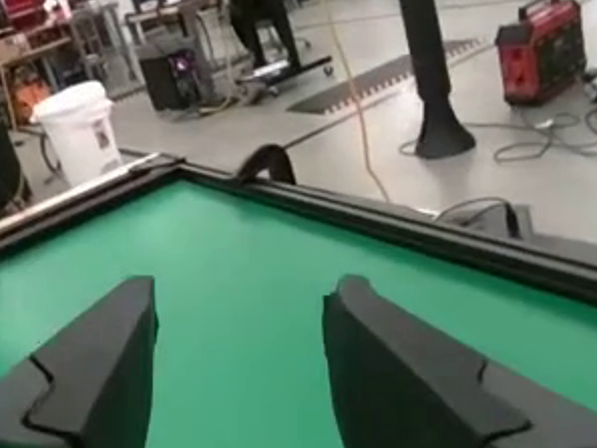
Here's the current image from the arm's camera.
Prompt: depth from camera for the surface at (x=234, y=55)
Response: 201 in

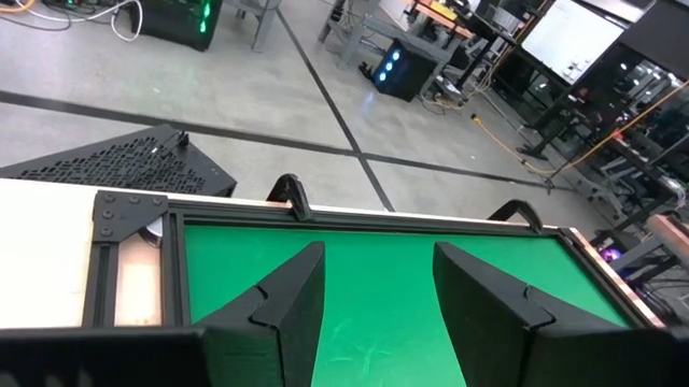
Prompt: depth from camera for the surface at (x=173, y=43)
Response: 89 in

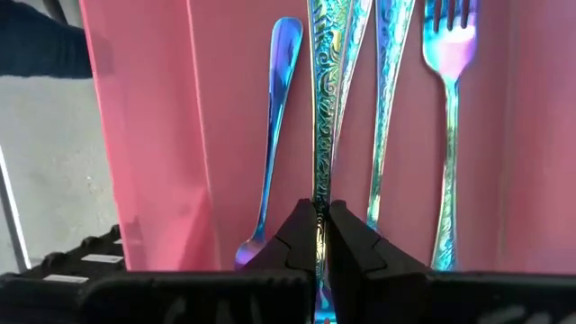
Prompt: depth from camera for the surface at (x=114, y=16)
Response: 5 in

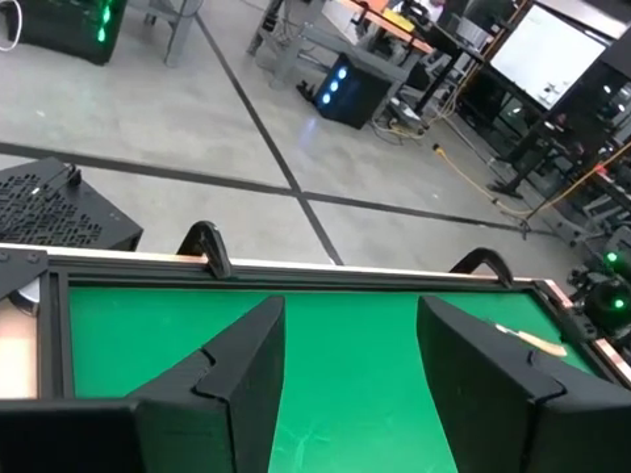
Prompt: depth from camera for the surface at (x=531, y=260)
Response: 138 in

